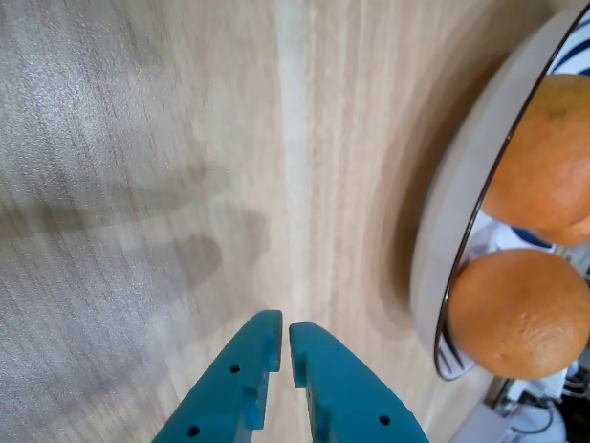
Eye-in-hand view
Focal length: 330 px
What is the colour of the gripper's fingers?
Teal blue.
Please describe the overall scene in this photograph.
The photograph looks down on a light wood-grain surface, with the two fingers of a gripper visible at the bottom edge. On the right, a bowl with a dark rim and a blue-and-white interior holds several orange fruits. Soft shadows fall across the otherwise empty left side of the surface.
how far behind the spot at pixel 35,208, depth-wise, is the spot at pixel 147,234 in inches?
Roughly 0.8 inches.
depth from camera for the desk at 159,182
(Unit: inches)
Roughly 3.9 inches.
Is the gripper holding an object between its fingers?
No, the gripper is not holding anything.
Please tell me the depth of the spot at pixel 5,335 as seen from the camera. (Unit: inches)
Roughly 3.4 inches.
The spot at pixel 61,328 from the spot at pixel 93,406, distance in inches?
Roughly 1.4 inches.
